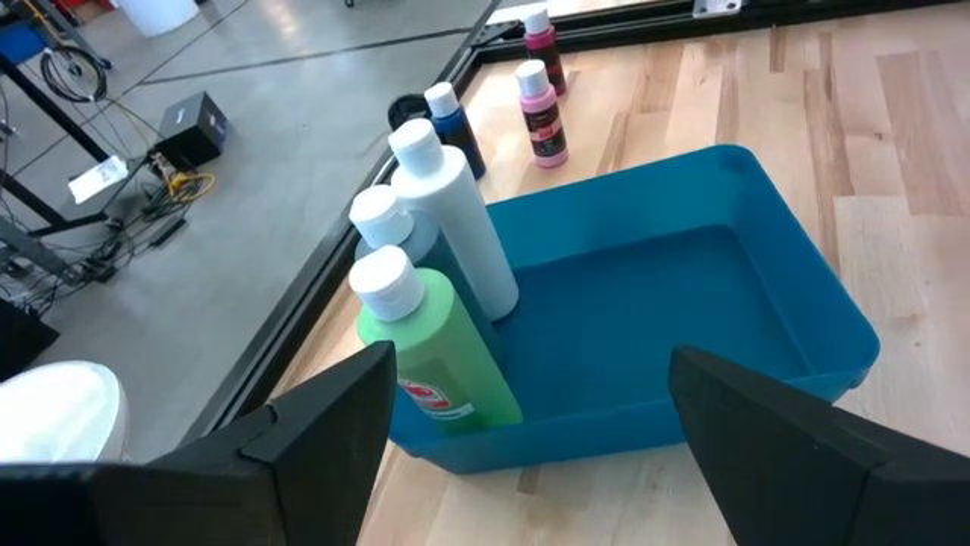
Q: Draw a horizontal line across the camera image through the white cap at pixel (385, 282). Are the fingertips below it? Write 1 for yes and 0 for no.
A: 1
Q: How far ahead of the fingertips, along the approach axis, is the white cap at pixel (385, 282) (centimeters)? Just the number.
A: 9.6
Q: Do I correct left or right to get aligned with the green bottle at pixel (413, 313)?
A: left
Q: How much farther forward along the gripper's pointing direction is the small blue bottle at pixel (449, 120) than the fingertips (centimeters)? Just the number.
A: 39.8
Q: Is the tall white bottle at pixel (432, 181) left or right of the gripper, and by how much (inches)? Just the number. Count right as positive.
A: -1.7
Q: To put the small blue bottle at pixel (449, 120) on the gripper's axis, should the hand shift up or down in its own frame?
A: up
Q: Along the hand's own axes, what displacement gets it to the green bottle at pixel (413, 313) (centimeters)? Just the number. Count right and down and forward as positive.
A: -4.5, 3.5, 10.6
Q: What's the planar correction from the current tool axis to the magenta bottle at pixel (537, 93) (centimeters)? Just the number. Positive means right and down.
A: 3.2, -6.1
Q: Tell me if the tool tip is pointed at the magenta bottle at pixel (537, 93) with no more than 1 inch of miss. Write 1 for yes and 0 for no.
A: 0
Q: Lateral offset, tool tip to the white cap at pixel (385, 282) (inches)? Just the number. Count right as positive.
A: -2.1
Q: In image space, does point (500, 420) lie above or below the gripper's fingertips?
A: below
